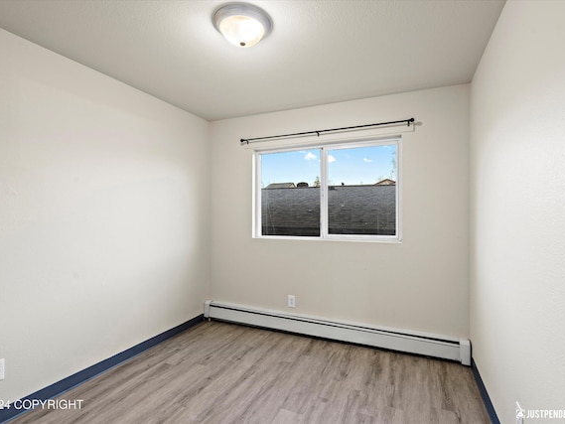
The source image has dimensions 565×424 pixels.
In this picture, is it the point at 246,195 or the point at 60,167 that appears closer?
the point at 60,167

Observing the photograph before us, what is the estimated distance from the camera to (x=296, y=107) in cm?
319

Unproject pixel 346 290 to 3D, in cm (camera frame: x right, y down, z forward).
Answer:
(66, 81, 294)

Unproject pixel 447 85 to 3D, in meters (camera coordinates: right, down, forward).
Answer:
(1.50, -1.15, 2.56)

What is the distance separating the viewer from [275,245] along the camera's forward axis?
3.32 metres

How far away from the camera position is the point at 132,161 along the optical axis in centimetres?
272

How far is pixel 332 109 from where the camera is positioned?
3038mm

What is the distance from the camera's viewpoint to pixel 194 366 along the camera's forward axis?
8.20 ft

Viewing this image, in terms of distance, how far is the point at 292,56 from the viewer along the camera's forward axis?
2.13m

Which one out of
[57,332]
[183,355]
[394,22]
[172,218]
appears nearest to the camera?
[394,22]

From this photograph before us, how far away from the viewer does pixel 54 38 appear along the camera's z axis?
1.98 metres

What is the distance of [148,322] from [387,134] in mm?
2993

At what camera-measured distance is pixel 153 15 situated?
5.66 feet

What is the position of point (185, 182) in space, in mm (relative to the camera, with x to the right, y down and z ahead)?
(-1117, -344, 3349)

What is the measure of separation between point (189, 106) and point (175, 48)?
3.92 ft

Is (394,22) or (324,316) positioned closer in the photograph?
(394,22)

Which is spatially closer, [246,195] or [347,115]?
[347,115]

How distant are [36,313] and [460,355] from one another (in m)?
3.31

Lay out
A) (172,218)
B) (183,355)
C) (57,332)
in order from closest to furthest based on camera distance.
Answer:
1. (57,332)
2. (183,355)
3. (172,218)

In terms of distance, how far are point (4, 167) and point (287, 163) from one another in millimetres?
2418

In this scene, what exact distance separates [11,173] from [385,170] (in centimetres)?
300

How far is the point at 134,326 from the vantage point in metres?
2.72

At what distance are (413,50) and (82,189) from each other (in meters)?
2.71
